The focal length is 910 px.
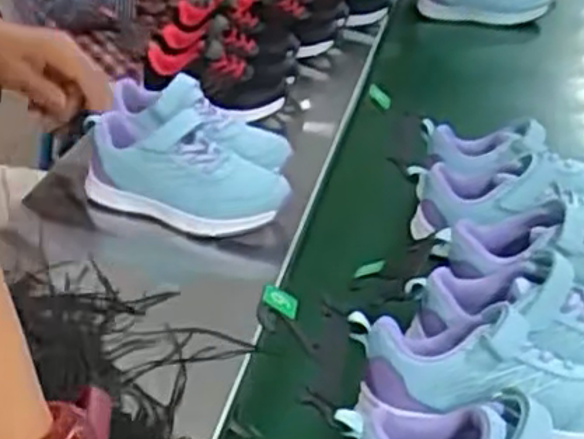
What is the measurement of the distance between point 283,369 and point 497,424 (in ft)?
0.580

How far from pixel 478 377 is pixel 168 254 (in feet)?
0.997

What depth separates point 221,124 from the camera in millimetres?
779

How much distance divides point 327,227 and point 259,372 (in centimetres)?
21.7

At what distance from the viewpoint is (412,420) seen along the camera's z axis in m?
0.527

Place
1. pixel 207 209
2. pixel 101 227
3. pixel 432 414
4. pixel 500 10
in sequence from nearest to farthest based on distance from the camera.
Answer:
pixel 432 414 → pixel 207 209 → pixel 101 227 → pixel 500 10

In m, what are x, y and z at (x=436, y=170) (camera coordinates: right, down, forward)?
(0.118, -0.040, 0.761)

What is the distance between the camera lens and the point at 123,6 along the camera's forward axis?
1.212 meters

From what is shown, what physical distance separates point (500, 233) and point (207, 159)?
23.0 centimetres

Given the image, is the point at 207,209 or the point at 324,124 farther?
the point at 324,124

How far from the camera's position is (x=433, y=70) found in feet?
4.063

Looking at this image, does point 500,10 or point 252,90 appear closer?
point 252,90

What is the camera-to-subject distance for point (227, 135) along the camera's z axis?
771 millimetres

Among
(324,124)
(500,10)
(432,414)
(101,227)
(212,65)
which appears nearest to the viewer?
(432,414)

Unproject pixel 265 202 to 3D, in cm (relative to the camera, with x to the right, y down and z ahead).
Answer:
(-2.1, -1.3, 70.0)

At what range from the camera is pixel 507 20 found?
124.9 centimetres

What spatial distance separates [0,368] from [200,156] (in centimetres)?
50.0

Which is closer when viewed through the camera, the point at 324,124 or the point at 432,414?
the point at 432,414

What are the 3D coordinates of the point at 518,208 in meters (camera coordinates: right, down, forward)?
(0.177, -0.008, 0.729)

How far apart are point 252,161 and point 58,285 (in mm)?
202

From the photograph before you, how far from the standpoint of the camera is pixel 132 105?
78.6 centimetres

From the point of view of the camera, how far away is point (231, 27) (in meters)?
0.931

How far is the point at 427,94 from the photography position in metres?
1.237
